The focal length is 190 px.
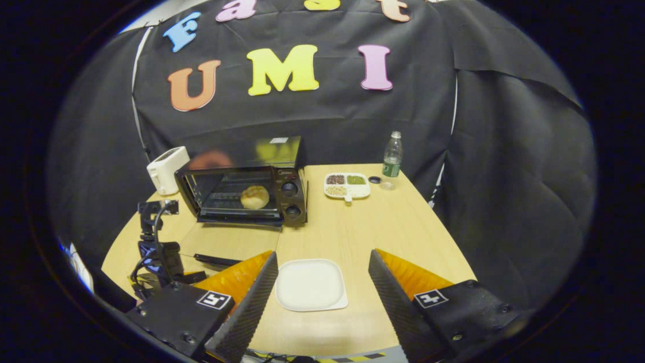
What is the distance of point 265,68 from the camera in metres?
0.744

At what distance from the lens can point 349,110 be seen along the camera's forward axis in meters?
0.872

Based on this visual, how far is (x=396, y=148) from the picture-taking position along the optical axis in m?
0.565

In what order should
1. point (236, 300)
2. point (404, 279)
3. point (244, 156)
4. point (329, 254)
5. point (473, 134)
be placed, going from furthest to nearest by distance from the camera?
point (473, 134)
point (244, 156)
point (329, 254)
point (404, 279)
point (236, 300)

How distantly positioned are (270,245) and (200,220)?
231 mm

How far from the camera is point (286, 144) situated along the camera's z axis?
0.531m

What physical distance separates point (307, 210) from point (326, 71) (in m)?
0.773

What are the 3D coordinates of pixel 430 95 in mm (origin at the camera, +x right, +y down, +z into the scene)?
(604, -549, 798)

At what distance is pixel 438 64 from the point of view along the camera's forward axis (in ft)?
2.280

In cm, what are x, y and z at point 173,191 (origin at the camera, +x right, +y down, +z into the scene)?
(-62.7, 4.8, 58.9)

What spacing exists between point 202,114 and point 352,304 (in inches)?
43.43

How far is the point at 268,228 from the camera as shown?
18.40 inches

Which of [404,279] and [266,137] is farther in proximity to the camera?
[266,137]

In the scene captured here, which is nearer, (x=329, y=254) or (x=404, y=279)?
(x=404, y=279)

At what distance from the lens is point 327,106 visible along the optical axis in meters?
0.860

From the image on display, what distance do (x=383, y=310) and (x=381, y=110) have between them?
94.7cm

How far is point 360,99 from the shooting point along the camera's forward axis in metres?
0.844

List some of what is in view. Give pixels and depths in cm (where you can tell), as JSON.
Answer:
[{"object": "white plate", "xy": [311, 284], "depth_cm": 31.9}, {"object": "wooden table", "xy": [388, 230], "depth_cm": 44.5}, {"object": "electric oven", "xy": [244, 190]}]
